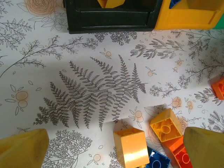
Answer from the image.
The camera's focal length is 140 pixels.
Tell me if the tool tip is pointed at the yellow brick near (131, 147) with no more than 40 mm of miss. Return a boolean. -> False
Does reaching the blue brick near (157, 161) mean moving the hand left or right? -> Right
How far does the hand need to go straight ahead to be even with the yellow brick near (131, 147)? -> Around 4.2 cm
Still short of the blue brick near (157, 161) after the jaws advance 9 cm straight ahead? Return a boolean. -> False
